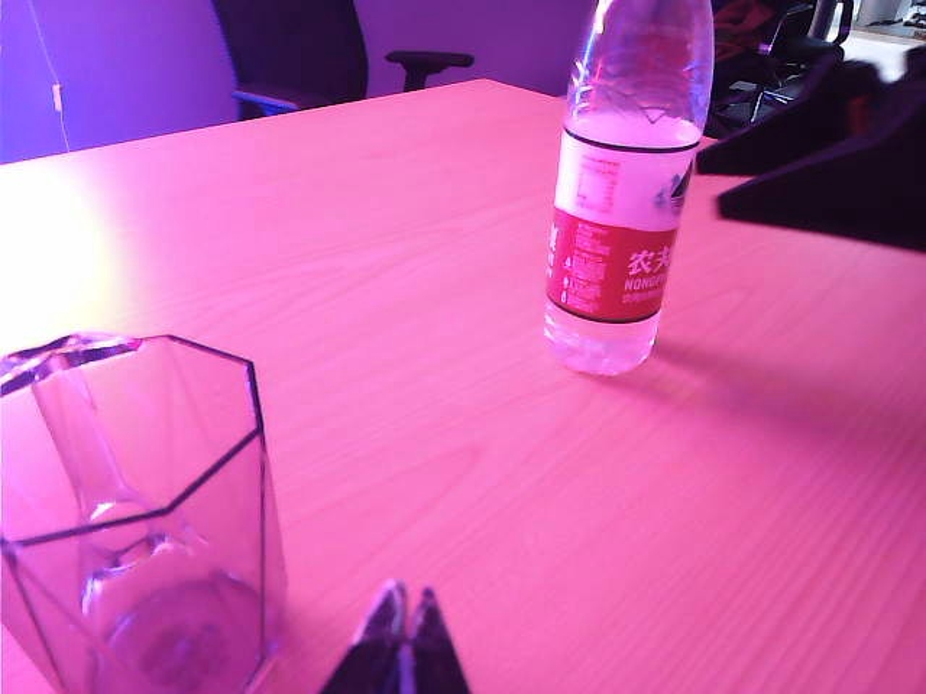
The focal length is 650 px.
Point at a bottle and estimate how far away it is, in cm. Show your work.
Location: (638, 97)
Endpoints: (559, 173), (685, 191)
Apparent size = √((685 − 559)² + (191 − 173)²) = 127 px
Real size ≈ 5.9 cm
Depth = focal length × real size ÷ apparent size = 650 × 5.9 ÷ 127 = 30.2 cm
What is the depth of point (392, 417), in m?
0.335
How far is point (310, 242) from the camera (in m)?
0.508
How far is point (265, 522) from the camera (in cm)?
18.6
